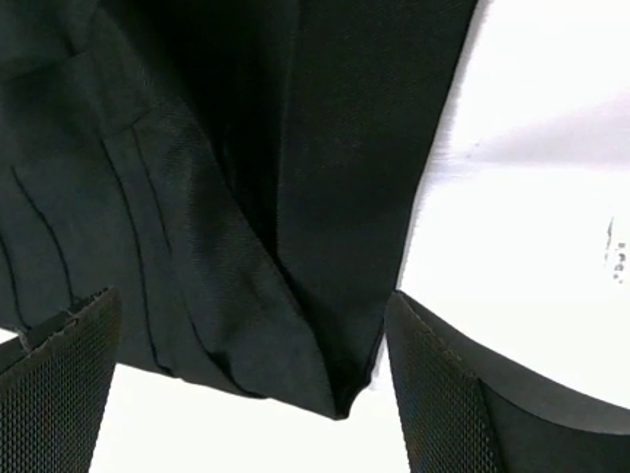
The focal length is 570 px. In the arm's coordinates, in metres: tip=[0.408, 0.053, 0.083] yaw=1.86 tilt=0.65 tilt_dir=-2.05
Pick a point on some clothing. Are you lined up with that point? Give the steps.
Clothing: pixel (218, 217)
Where the gripper would land if it went straight down: (332, 228)
Error right in the picture ≈ -0.036 m
Error up in the picture ≈ 0.001 m
Picture right, in the arm's axes = (cos(yaw), sin(yaw)) = (cos(1.86), sin(1.86)) = (-0.285, 0.958)
Picture up, in the arm's axes = (-sin(yaw), cos(yaw)) = (-0.958, -0.285)
Move = error right × picture right + error up × picture up = -0.036 × (-0.285, 0.958) + 0.001 × (-0.958, -0.285) = (0.009, -0.035) m
Goal = tip + move = (0.408, 0.053) + (0.009, -0.035) = (0.417, 0.018) m
Distance to move = √(0.009² + (-0.035)²) = 0.036 m
Lined up (within 0.02 m)? 0.036 ≥ 0.02, so no
